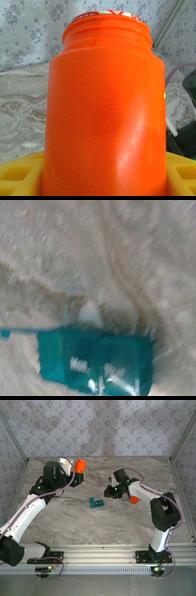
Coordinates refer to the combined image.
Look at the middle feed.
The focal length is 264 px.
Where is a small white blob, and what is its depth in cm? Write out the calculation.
Pixel: (90, 313)
Edges: (90, 324), (95, 303)
Apparent size = sqrt((95 - 90)^2 + (324 - 303)^2) = 22 px
True size: about 1.6 cm
Depth = focal length * true size / apparent size = 264 * 1.6 / 22 = 19.2 cm
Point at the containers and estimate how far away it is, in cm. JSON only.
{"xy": [93, 361], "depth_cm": 16.6}
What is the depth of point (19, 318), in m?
0.24
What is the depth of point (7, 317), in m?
0.25
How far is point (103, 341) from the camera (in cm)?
16.1
